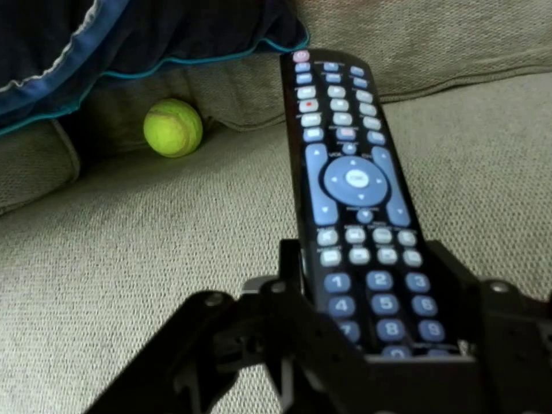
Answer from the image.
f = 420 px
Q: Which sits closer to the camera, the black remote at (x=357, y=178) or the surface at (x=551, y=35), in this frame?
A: the black remote at (x=357, y=178)
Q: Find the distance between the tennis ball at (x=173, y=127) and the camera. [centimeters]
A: ~45.3cm
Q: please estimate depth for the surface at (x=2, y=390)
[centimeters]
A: ~30.8cm
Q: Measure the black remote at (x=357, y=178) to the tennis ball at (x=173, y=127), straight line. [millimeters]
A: ~323mm
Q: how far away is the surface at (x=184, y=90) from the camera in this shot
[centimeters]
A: ~46.9cm
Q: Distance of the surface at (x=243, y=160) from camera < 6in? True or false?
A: false
